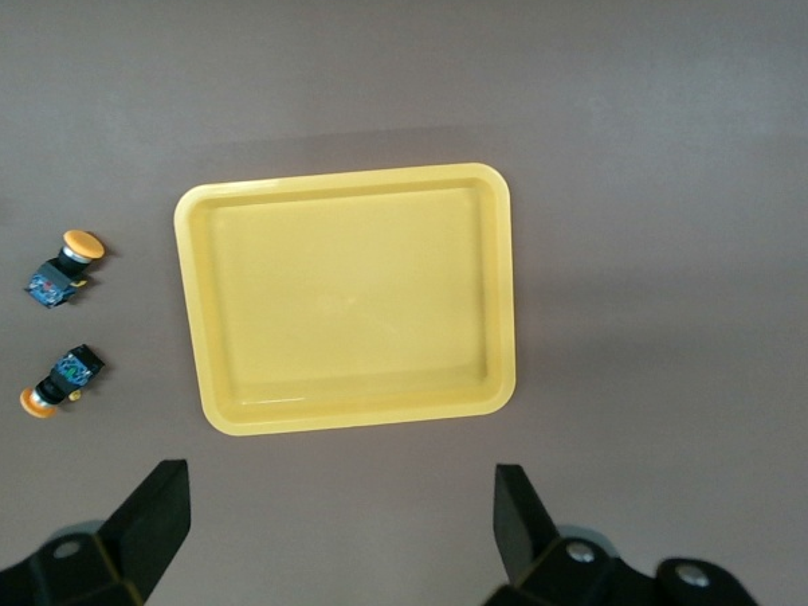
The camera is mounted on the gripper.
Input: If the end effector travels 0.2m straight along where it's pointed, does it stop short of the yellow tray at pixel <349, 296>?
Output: yes
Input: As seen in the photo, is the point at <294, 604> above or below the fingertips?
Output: below
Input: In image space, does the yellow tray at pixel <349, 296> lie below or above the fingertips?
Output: above
